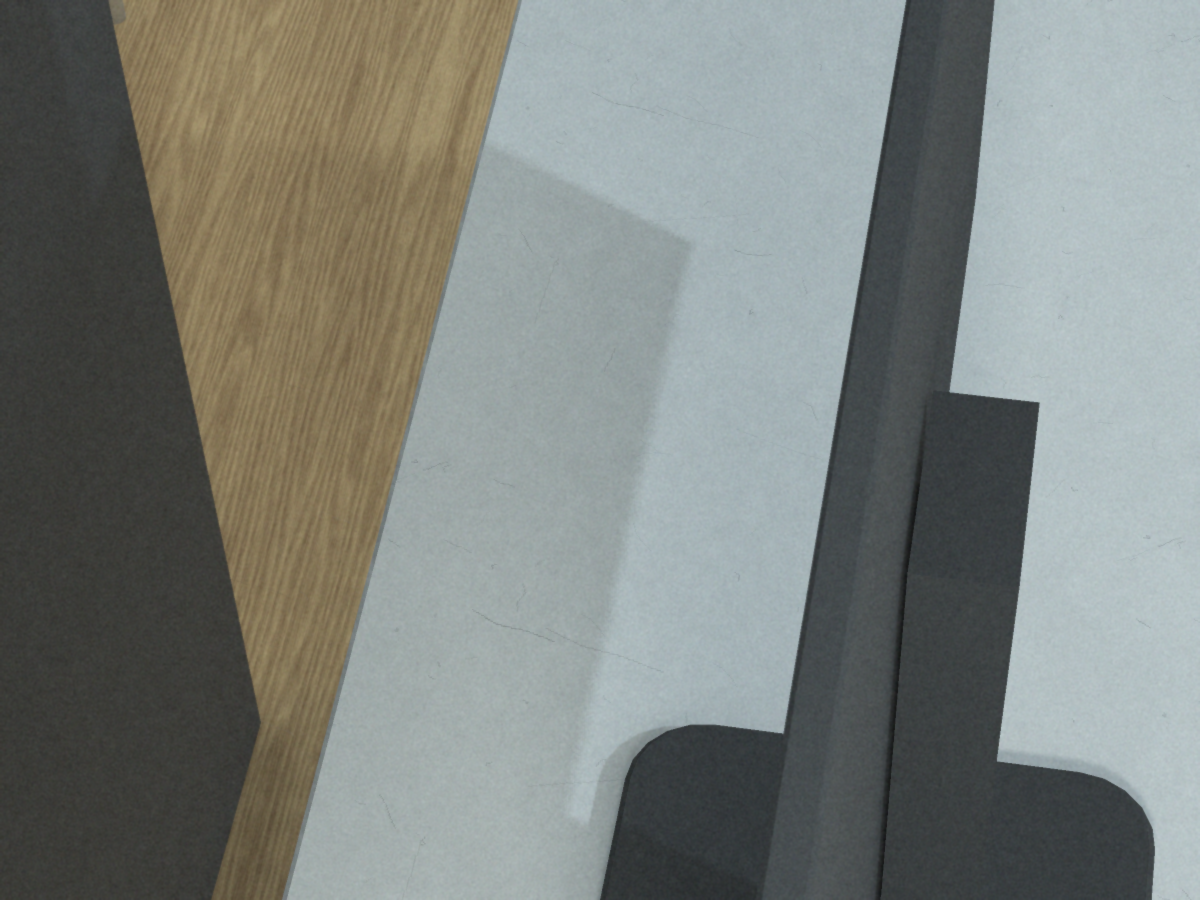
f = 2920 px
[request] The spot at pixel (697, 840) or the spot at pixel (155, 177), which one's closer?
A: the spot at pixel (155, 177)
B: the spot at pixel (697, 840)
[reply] B
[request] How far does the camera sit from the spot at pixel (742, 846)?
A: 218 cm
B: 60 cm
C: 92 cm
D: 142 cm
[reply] C
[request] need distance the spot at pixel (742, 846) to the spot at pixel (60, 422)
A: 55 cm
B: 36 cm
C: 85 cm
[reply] A
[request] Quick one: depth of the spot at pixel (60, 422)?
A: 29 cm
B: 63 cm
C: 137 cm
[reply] C
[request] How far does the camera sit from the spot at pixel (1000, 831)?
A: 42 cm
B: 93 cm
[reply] B
